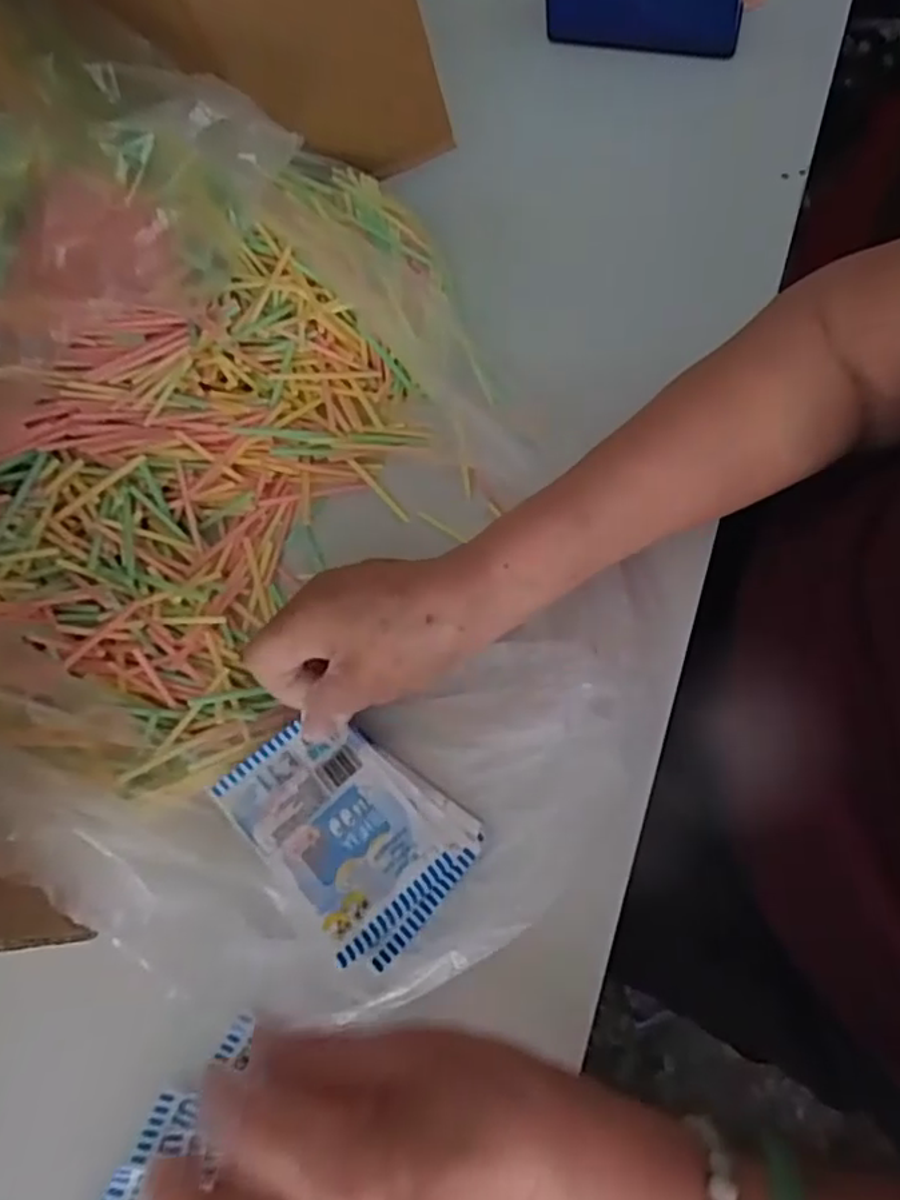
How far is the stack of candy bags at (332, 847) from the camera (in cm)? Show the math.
Edge pixels: (275, 734), (425, 927)
Physical size ≈ 11.7 cm
Apparent size = √((425 - 275)² + (927 - 734)²) = 244 px
Focal length ≈ 750 px
Depth = focal length × physical size / apparent size = 750 × 11.7 / 244 = 36.0 cm
